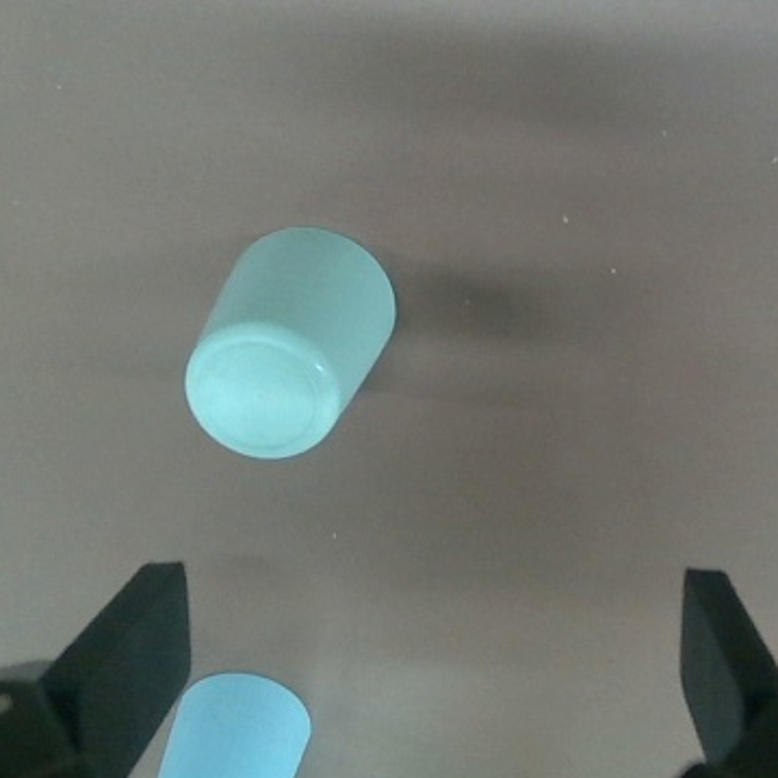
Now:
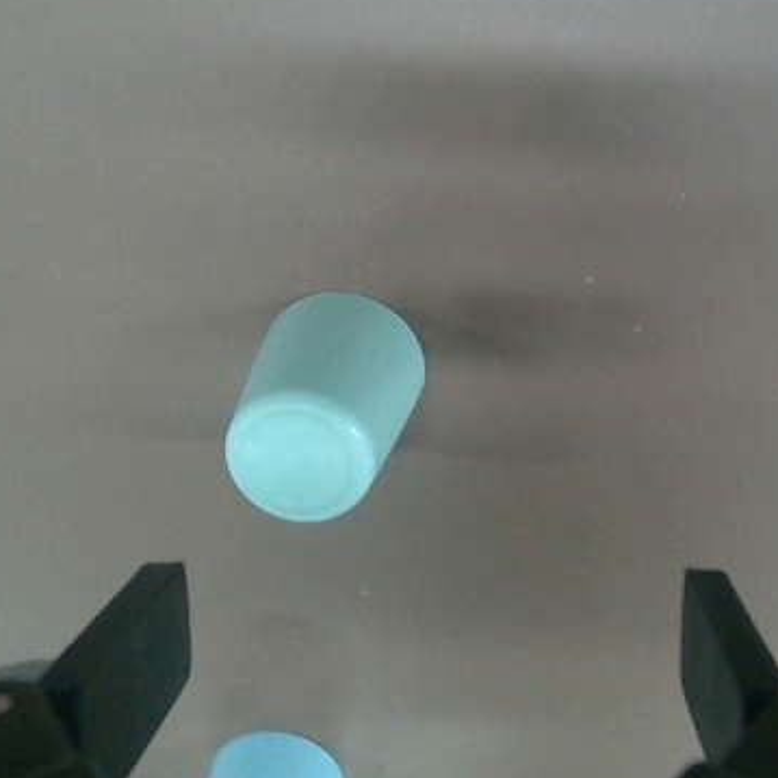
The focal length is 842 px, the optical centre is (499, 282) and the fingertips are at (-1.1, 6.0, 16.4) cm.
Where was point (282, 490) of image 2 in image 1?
[244, 425]
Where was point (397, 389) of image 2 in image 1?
[367, 327]
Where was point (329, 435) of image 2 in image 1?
[294, 370]
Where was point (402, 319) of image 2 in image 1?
[373, 258]
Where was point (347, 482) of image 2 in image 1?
[311, 418]
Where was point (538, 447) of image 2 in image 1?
[512, 397]
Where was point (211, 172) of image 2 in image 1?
[175, 98]
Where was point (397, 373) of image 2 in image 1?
[367, 312]
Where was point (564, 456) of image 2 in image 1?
[541, 411]
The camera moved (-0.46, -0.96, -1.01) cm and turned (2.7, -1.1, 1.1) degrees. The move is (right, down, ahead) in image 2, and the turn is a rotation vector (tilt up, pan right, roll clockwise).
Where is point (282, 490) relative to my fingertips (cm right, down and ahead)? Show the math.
In image 1: (244, 425)
Lens distortion: small
Corrected for the turn = (244, 425) rotated by (-2.7, 1.1, -1.1) degrees = (262, 470)
Shift in x = 262 - 282 = -20 px
Pixels from centre = 262 - 499 = -237 px
Depth = (focal length * move right - pixels from centre * move ahead) / shift = (842 * (-0.46) - (-237) * (-1.01)) / (-20) = (-387.32 - 239.37) / (-20) = -626.69 / (-20) = 31.3 cm
Right of the camera = (x - centre x) * depth / focal length = (282 - 499) * 31.3 / 842 = -8.1 cm
Down from the camera = (y - centre y) * depth / focal length = (490 - 282) * 31.3 / 842 = 7.7 cm
From the fingertips = (right, down, depth) - fingertips = (-8.1, 7.7, 31.3) - (-1.1, 6.0, 16.4) = (-7.0, 1.7, 14.9) cm
Between the fingers? no
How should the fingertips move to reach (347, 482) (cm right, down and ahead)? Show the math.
In image 1: (311, 418)
Lens distortion: small
Corrected for the turn = (311, 418) rotated by (-2.7, 1.1, -1.1) degrees = (329, 462)
Shift in y = 462 - 482 = -20 px
Pixels from centre = 462 - 282 = 180 px
Depth = (focal length * move down - pixels from centre * move ahead) / shift = (842 * (-0.96) - 180 * (-1.01)) / (-20) = (-808.32 - (-181.8)) / (-20) = -626.52 / (-20) = 31.3 cm
Right of the camera = (x - centre x) * depth / focal length = (347 - 499) * 31.3 / 842 = -5.7 cm
Down from the camera = (y - centre y) * depth / focal length = (482 - 282) * 31.3 / 842 = 7.4 cm
From the fingertips = (right, down, depth) - fingertips = (-5.7, 7.4, 31.3) - (-1.1, 6.0, 16.4) = (-4.6, 1.4, 14.9) cm
Between the fingers? no
